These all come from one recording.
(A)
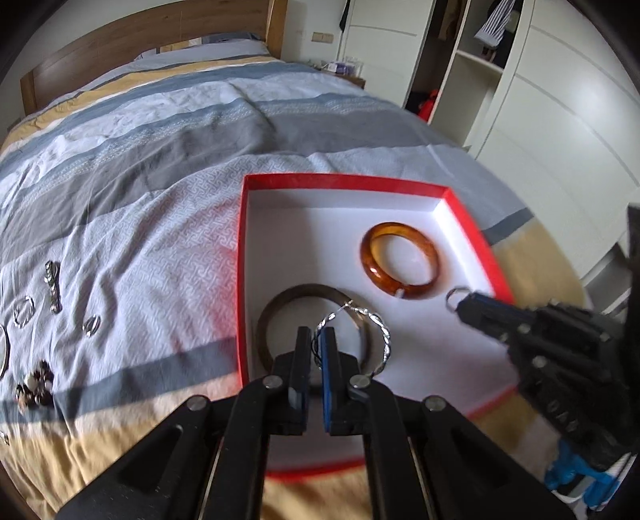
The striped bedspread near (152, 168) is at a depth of 23.2 centimetres.
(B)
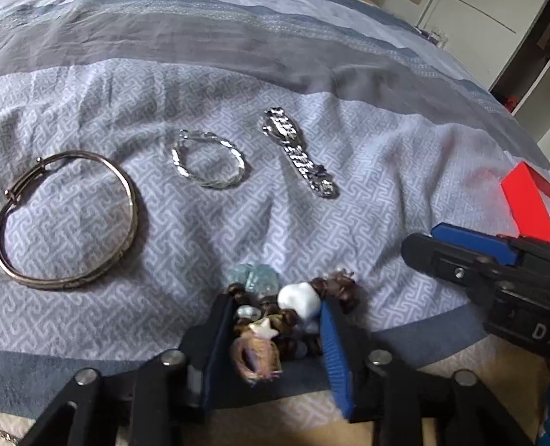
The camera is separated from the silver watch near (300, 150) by 16.8 centimetres.
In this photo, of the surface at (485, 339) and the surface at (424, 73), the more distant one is the surface at (424, 73).
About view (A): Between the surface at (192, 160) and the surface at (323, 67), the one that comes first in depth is the surface at (192, 160).
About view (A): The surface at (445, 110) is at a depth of 103.6 centimetres.
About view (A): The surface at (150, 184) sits 21.6 centimetres from the camera.
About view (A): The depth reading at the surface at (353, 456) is 11.4 centimetres.
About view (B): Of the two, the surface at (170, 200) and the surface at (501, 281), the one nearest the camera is the surface at (501, 281).
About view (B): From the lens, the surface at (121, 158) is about 12.3 centimetres away.
